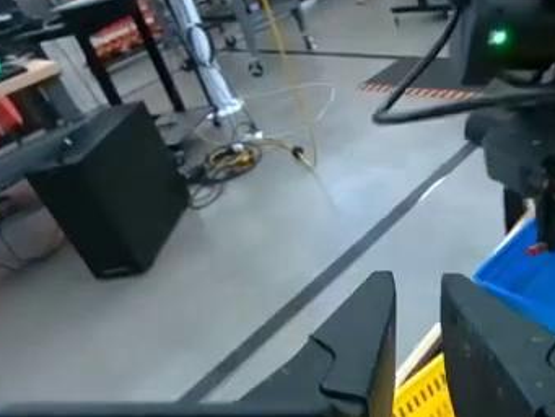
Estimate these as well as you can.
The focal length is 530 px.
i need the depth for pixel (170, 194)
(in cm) 264.6 cm
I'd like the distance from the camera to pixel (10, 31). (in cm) 278.6 cm
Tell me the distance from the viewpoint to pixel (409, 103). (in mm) 2916 mm
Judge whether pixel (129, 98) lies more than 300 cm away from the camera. Yes
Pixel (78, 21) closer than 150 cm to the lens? No
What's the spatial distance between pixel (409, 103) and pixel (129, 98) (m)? 2.335 m
